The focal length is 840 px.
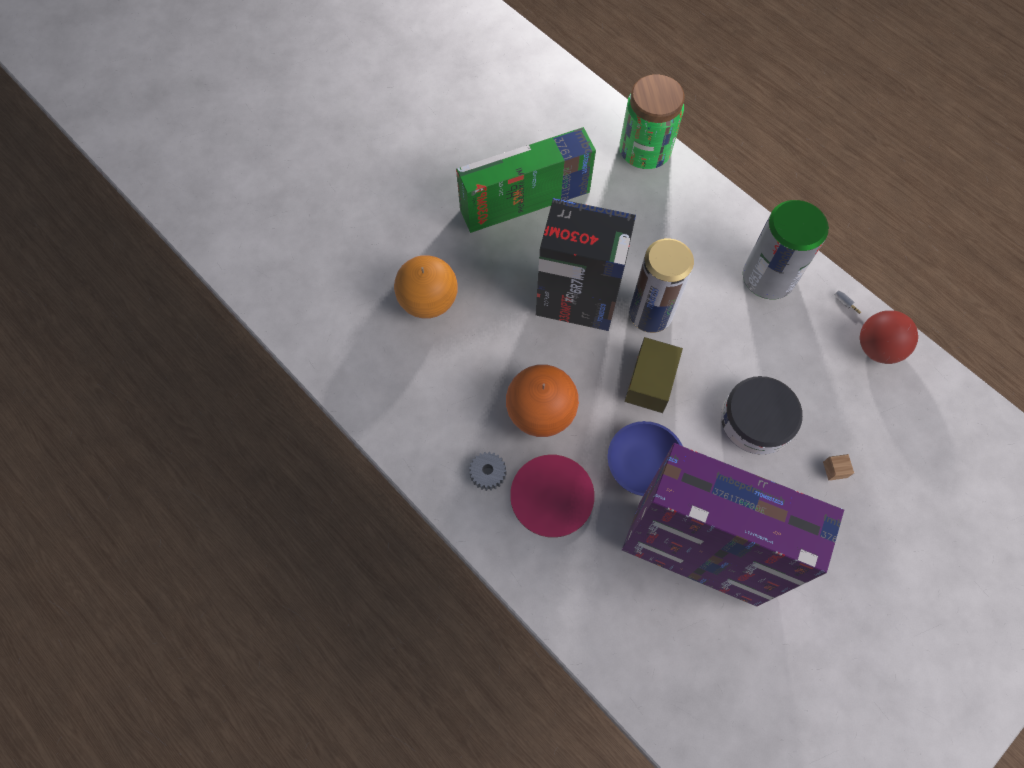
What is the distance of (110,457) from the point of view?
170.0 centimetres

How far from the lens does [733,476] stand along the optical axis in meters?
0.72

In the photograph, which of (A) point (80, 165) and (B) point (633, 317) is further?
(A) point (80, 165)

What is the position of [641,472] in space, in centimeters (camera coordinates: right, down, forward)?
(14.5, 9.9, 94.3)

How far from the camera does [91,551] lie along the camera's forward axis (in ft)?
5.34

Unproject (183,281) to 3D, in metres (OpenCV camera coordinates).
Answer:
(-0.724, -0.226, 1.852)

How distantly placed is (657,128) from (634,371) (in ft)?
1.01

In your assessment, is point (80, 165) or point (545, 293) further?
point (80, 165)

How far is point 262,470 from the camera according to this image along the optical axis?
1.69 m

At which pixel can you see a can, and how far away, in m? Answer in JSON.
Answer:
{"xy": [761, 415], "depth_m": 0.936}

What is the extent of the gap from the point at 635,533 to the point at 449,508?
0.22m

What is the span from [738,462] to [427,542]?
83.3 centimetres

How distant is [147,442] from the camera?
171.2 cm

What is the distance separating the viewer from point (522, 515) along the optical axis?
0.92 m

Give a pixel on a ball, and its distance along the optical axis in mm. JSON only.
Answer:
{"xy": [889, 337], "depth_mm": 948}

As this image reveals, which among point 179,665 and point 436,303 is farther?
point 179,665

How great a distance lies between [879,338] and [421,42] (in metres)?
0.73

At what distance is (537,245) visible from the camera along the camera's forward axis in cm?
105.8

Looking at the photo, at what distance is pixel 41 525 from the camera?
1.65m
